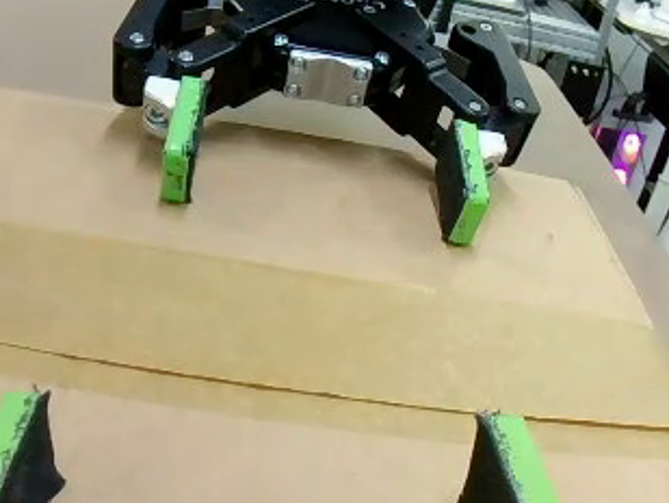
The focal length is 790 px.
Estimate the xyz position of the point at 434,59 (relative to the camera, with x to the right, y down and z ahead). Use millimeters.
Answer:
(36, -67, 272)

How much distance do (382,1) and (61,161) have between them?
13.9 centimetres

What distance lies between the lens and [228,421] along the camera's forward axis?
0.536 ft

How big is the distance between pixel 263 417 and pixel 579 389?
0.089m

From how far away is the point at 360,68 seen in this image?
0.893 feet

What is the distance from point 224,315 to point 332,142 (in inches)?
4.46

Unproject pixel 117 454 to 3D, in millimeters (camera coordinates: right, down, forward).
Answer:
(-43, 41, 150)

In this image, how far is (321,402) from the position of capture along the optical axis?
0.174 m

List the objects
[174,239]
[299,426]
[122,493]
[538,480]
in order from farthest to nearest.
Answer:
[174,239], [299,426], [122,493], [538,480]

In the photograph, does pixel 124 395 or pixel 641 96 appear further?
pixel 641 96

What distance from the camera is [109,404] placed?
0.523 ft

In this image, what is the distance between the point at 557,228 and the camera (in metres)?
0.273

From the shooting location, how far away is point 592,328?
228mm

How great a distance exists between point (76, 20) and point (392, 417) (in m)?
0.588

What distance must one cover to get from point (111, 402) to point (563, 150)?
1.707 feet

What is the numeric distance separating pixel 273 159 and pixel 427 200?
56 millimetres

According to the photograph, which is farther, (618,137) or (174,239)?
(618,137)

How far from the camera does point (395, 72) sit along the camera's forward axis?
0.927 ft

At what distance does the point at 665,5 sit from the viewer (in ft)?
5.283

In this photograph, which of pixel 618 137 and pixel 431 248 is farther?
pixel 618 137

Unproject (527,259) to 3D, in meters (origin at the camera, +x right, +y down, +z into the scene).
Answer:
(0.063, 0.003, 0.252)

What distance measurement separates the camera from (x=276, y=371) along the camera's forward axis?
184 mm

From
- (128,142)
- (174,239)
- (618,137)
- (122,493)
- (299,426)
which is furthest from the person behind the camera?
(618,137)
